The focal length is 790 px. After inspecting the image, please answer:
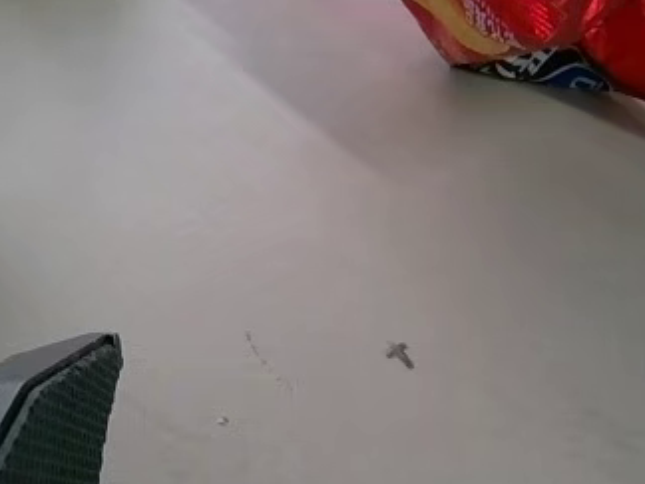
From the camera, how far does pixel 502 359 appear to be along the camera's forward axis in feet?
0.70

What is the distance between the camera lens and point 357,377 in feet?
0.64

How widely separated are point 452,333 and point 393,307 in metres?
0.02

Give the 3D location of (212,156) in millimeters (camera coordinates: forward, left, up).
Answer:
(256, 36, 27)

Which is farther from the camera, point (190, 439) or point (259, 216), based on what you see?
point (259, 216)

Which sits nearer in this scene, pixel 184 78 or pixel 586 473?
pixel 586 473

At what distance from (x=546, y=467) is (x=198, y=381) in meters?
0.09

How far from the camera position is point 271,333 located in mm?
199

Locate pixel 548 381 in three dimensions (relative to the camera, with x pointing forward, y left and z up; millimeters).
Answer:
(211, -61, -38)

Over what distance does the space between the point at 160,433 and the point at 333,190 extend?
115 millimetres

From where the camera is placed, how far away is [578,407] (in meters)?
0.21

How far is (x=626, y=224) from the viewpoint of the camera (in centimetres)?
29.3

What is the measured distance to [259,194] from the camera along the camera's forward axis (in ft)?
0.81

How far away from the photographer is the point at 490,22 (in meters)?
0.32

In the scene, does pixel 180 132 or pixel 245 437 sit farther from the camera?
pixel 180 132

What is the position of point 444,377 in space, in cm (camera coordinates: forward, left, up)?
(20.2, -3.2, -3.5)

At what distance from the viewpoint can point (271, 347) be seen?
195 millimetres

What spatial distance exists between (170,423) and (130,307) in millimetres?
36

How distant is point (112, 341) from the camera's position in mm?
103

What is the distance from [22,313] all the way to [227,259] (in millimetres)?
57

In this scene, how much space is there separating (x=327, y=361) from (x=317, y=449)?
2.8cm
